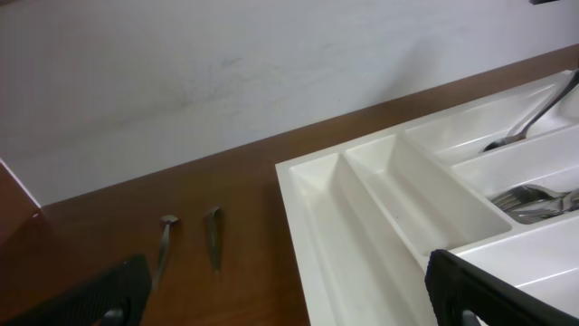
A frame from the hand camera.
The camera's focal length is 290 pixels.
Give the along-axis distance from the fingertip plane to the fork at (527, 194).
around 18.2 centimetres

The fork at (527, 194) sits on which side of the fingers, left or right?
right

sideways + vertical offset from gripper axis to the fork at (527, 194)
right: 24.2 centimetres, down: 8.6 centimetres

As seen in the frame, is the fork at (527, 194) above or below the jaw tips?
above

